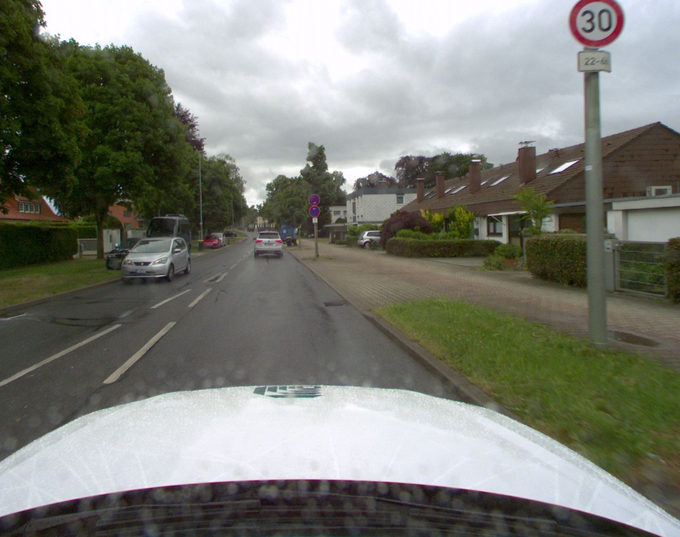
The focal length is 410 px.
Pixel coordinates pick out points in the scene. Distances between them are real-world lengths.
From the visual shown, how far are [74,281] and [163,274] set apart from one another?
2.76m

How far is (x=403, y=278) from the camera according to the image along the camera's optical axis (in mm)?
12266

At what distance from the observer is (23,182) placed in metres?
12.3

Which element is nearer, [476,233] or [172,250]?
[172,250]

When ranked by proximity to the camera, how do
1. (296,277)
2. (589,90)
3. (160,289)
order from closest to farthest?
(589,90) → (160,289) → (296,277)

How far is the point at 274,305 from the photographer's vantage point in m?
8.61

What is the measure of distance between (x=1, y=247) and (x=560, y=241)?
22847 mm

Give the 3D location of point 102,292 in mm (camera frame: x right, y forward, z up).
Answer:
(-6725, 10847, -673)

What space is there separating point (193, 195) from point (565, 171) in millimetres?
26912

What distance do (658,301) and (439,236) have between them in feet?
60.0

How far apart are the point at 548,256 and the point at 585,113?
269 inches

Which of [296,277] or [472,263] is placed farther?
[472,263]

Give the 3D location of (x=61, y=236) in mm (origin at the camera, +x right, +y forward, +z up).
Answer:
(-17864, 24014, 1997)

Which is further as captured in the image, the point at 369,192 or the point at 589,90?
the point at 369,192

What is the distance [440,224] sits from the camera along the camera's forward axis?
3145 centimetres

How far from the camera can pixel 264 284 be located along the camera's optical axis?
1187cm

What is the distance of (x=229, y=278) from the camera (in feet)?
44.1

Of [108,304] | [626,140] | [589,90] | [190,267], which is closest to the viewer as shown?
[589,90]

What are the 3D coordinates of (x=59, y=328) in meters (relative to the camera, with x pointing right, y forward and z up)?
(-4.82, 6.56, -1.02)

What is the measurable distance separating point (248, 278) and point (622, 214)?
516 inches

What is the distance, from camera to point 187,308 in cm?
822

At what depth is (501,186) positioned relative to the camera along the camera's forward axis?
26625 mm

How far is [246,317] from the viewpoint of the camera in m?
7.32
